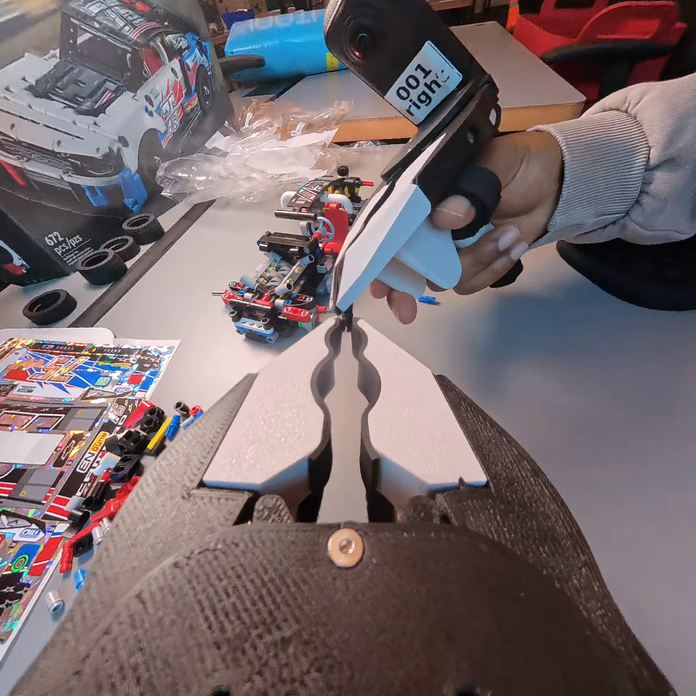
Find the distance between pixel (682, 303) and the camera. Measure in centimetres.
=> 22.1
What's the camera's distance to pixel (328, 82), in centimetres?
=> 73.3
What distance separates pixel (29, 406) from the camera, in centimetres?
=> 22.9
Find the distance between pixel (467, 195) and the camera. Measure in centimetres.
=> 14.0
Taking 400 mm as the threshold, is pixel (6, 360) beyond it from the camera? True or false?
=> False
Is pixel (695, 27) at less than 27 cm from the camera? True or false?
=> False
